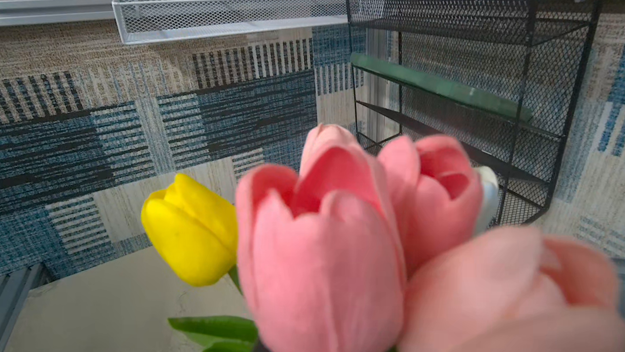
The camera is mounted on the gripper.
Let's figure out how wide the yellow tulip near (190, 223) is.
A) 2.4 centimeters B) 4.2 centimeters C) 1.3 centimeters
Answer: B) 4.2 centimeters
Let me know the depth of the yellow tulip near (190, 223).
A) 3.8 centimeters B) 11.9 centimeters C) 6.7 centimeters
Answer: B) 11.9 centimeters
